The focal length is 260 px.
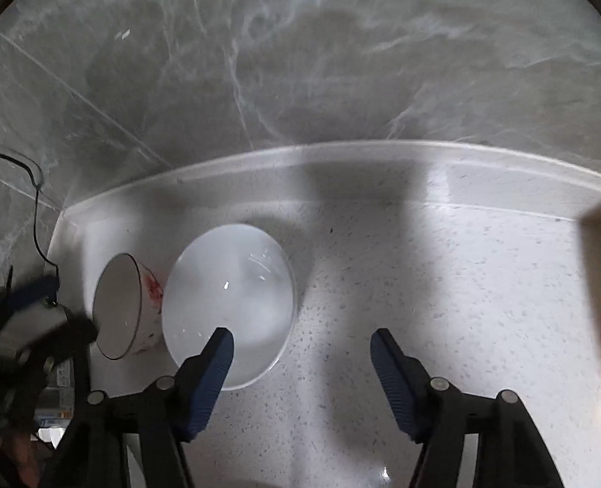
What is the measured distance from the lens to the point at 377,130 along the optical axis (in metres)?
0.18

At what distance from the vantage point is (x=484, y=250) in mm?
195

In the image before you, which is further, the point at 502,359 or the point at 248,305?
the point at 248,305

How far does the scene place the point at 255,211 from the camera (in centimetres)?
27.9

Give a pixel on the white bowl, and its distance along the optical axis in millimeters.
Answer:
[229,303], 242 millimeters

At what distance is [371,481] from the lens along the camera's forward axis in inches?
5.70

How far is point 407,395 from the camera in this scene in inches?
2.76

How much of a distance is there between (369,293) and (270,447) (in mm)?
165

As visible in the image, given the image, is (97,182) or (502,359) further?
(97,182)

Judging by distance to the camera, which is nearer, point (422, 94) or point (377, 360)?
point (377, 360)

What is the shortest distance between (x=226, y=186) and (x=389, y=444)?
288 mm

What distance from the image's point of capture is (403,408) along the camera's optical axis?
0.07 metres

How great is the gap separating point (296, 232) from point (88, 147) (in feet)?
0.89

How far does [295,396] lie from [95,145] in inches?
13.34

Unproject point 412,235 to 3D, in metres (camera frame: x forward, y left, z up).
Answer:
(0.221, -0.100, 0.009)

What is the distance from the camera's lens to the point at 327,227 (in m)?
0.25

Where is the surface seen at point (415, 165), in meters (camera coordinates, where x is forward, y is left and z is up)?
(0.194, -0.093, 0.065)

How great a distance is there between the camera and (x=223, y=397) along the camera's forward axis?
21.1 centimetres
